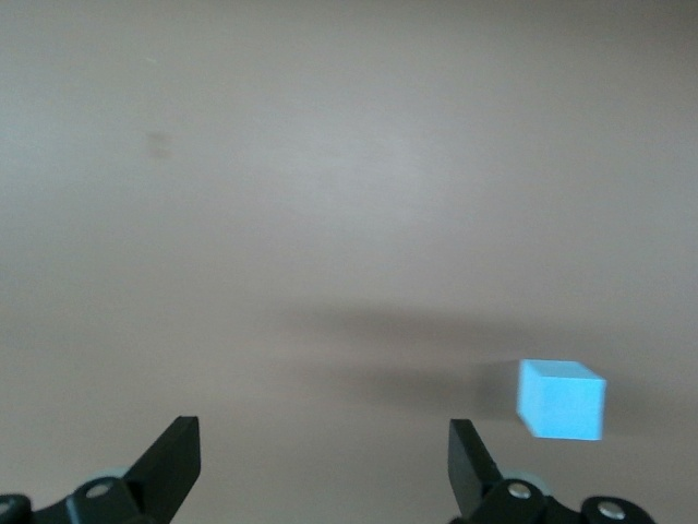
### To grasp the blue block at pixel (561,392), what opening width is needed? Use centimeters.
About 8.2 cm, judging by the image.

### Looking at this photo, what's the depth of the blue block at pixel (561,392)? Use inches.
That's 16.1 in.

